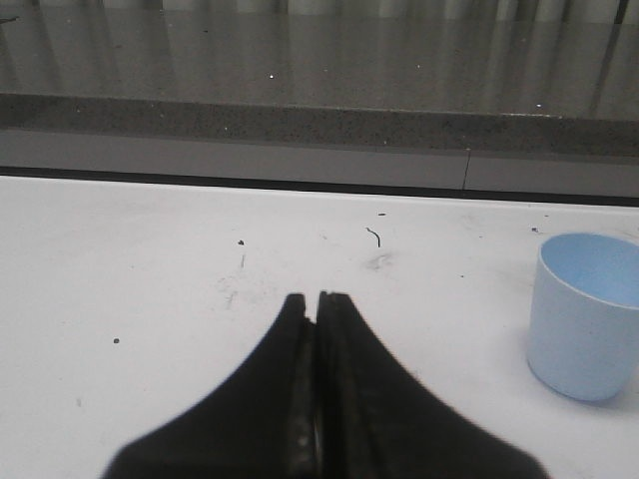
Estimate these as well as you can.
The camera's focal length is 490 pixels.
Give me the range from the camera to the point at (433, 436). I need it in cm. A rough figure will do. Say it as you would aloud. six centimetres
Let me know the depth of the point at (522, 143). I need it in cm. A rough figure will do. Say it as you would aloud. fifty centimetres
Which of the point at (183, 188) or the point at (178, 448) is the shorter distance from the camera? the point at (178, 448)
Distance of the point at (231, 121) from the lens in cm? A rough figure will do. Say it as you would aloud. fifty-two centimetres
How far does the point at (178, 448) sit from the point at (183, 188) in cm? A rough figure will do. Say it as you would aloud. fifty-one centimetres
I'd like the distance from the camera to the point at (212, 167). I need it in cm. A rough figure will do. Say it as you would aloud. fifty-five centimetres
